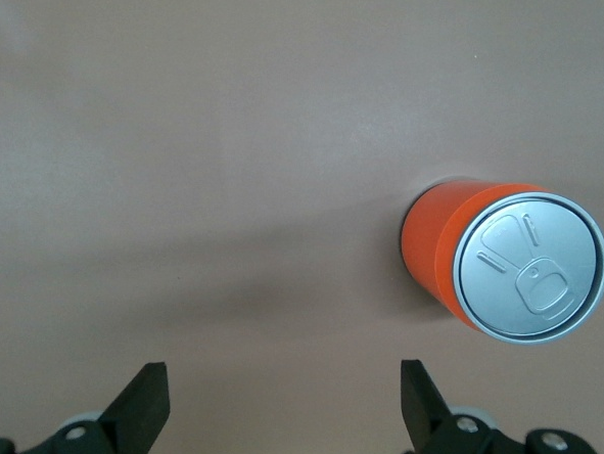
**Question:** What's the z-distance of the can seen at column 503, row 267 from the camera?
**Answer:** Approximately 41.6 cm.

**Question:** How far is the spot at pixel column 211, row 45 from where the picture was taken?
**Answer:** Maybe 57.8 cm.

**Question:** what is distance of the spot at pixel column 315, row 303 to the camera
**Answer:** I'd say 63.4 cm.

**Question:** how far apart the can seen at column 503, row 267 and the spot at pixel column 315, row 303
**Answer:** I get 30.2 cm.

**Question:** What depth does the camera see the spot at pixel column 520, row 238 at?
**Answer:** I'd estimate 41.1 cm.

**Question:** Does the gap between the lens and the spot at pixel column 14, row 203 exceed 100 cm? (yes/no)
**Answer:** no

